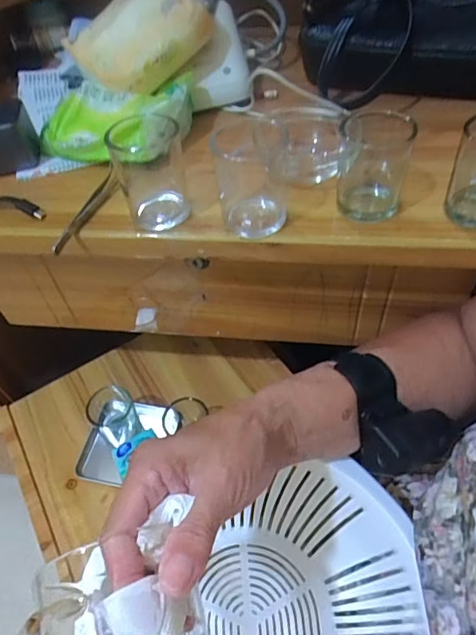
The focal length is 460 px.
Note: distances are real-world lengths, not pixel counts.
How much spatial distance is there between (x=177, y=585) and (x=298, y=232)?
251 millimetres

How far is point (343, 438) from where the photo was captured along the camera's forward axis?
0.34 m

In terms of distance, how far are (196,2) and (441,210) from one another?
1.012 feet

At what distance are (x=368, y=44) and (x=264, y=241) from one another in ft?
0.79

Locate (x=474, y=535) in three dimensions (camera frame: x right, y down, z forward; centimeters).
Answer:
(14.5, 13.4, 29.2)

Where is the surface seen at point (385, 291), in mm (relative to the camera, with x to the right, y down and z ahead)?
(135, -24, 428)

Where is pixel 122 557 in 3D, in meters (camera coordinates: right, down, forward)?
(-0.057, 0.119, 0.232)

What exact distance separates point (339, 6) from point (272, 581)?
0.54 metres

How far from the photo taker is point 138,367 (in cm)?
63.8

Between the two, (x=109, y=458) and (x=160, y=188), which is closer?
(x=160, y=188)

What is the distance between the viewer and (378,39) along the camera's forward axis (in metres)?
0.43

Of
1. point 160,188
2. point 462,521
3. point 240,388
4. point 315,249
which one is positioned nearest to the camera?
point 462,521

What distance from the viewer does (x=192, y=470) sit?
10.54 inches

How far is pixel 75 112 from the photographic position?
0.43 meters

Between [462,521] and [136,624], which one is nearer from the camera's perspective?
[136,624]

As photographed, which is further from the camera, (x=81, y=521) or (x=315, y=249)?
(x=81, y=521)

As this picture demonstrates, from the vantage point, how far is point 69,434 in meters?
0.59

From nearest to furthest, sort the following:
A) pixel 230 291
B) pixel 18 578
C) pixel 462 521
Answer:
pixel 462 521 → pixel 230 291 → pixel 18 578

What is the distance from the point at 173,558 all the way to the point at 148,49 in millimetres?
426

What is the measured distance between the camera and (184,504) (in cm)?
25.3

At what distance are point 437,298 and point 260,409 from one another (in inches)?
8.70

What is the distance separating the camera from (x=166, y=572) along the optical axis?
23.0 centimetres

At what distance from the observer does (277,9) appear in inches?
21.66
